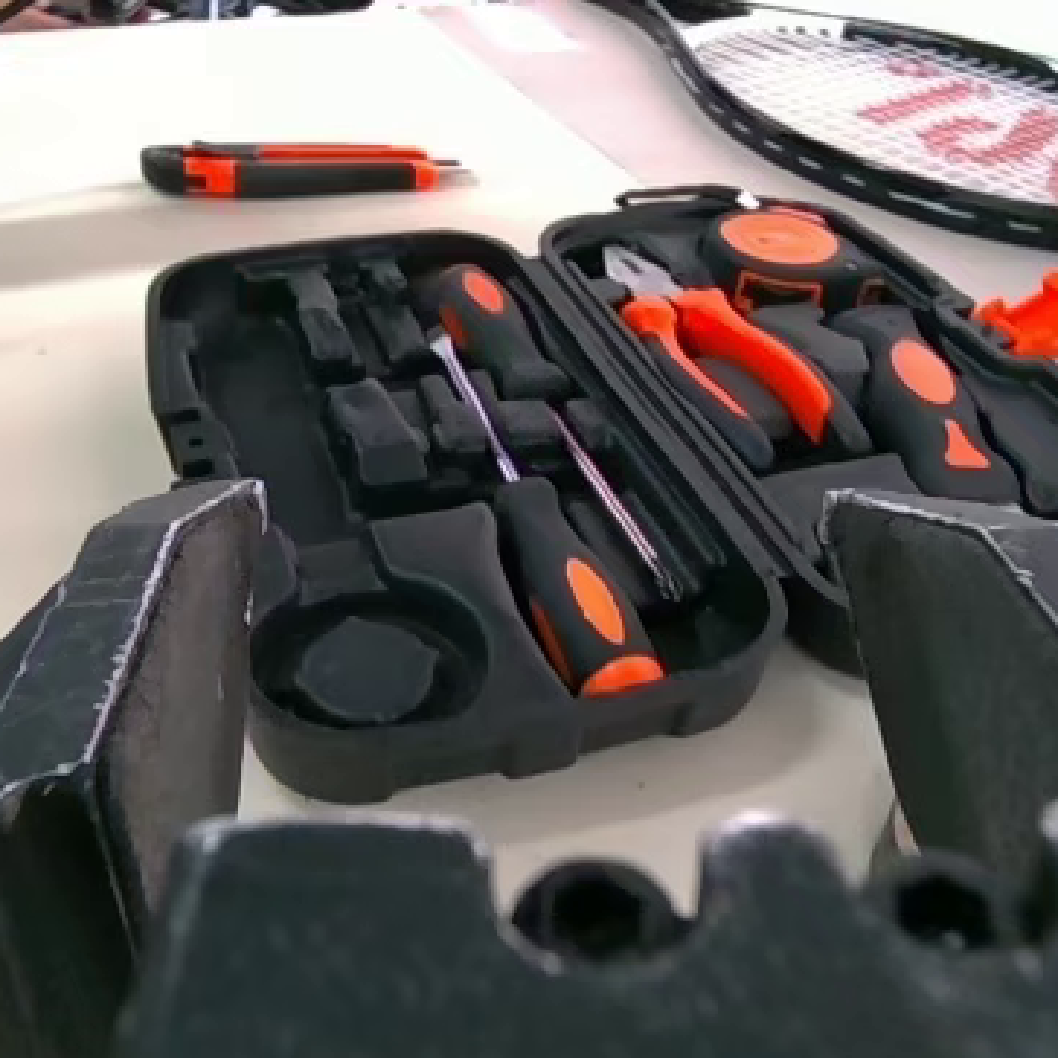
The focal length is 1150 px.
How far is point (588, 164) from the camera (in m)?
0.590
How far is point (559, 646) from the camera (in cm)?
28.1
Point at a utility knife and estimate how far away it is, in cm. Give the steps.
Pixel: (295, 164)
Endpoints: (143, 169), (445, 174)
Span in pixels = sqrt((445 - 143)^2 + (174 - 169)^2) = 302 px
Physical span: about 14.1 cm
Depth = focal length * physical span / span in pixels = 1150 * 14.1 / 302 = 53.7 cm
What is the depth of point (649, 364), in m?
0.372
